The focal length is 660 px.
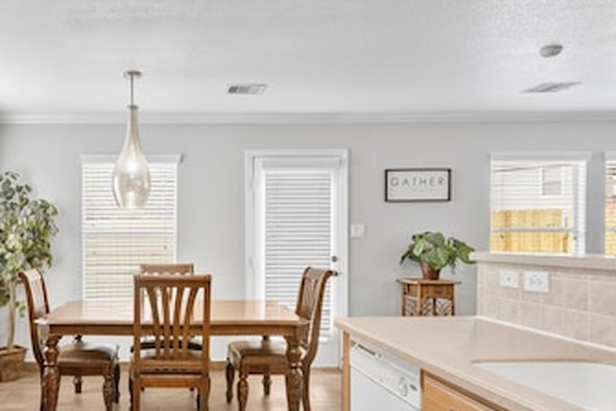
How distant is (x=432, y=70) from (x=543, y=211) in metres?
2.38

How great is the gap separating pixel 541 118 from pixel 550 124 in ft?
0.36

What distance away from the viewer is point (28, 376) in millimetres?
5360

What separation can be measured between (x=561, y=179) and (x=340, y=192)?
2095 millimetres

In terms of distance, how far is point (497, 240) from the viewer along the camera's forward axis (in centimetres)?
634

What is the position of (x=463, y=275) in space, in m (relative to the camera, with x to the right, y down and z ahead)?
(1.45, 0.66, 6.24)

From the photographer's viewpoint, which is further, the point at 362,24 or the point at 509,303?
the point at 362,24

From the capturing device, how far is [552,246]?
20.7 feet

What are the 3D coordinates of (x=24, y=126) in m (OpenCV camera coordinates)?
(-2.55, -0.71, 5.91)

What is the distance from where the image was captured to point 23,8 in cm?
324

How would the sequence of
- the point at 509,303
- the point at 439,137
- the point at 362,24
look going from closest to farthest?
the point at 509,303, the point at 362,24, the point at 439,137

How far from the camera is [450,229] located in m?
6.27

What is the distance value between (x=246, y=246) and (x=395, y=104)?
1.83 m

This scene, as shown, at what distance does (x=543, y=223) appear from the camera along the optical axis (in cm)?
631

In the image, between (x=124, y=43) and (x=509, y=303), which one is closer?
(x=509, y=303)

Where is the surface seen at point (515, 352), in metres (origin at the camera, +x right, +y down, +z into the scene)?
(0.62, 0.45, 2.00)

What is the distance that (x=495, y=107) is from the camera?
236 inches

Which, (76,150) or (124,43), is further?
(76,150)

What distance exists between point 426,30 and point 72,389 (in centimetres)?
368

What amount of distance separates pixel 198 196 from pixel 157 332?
255cm

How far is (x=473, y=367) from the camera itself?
5.79 ft

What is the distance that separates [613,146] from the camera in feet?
20.9

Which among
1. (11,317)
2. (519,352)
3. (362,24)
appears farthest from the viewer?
(11,317)
